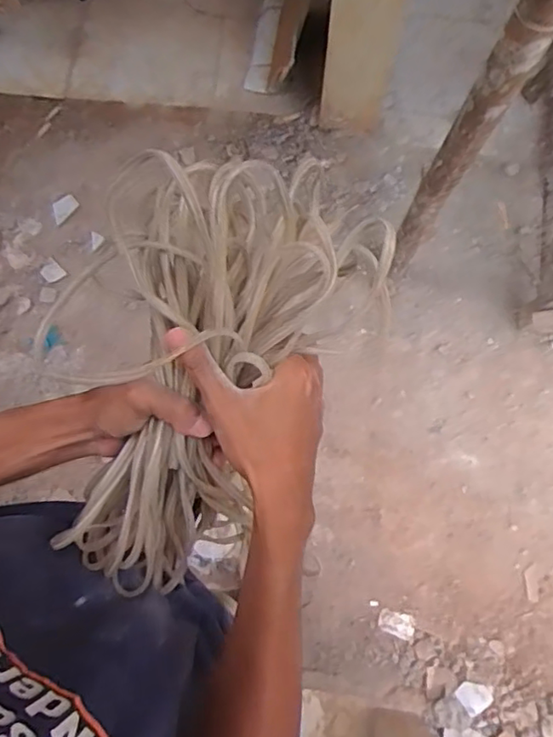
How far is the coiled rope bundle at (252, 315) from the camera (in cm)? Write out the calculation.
Edge pixels: (246, 161), (168, 593)
True size ≈ 35.5 cm
Size in the image = √((246 - 168)² + (593 - 161)²) = 439 px
Focal length ≈ 590 px
Depth = focal length × true size / size in the image = 590 × 35.5 / 439 = 47.7 cm
